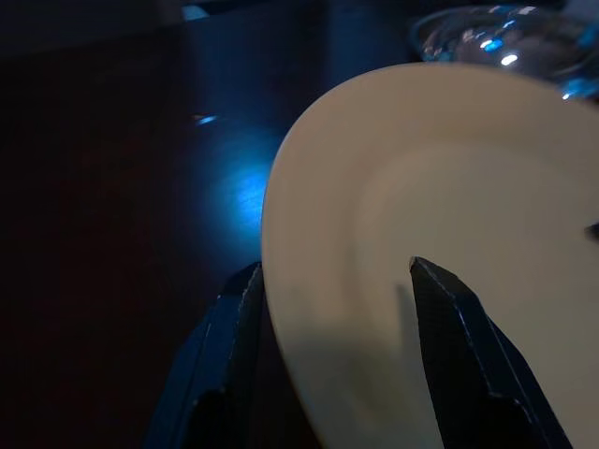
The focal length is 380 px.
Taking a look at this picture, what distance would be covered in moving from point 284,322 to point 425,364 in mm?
37

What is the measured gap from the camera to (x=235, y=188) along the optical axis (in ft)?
0.882

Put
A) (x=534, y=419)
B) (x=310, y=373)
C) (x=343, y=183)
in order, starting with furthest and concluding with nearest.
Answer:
(x=343, y=183) → (x=310, y=373) → (x=534, y=419)

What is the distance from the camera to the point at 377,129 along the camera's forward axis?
166 millimetres

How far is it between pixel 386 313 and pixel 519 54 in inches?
11.99

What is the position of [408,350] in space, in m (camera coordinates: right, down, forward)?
(0.033, 0.040, 0.120)

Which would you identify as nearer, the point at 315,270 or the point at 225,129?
the point at 315,270

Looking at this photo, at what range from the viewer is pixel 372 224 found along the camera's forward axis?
0.493ft

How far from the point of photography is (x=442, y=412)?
8.3 cm

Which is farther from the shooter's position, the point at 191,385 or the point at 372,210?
the point at 372,210

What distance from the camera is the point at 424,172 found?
0.172m

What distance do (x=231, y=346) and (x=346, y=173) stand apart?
0.094 metres

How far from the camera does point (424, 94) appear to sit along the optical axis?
0.178m

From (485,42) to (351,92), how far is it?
0.239 meters

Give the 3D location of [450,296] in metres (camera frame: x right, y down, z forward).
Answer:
(0.033, 0.017, 0.085)

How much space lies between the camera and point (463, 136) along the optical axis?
0.185 m

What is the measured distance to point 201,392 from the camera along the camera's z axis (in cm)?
6.6
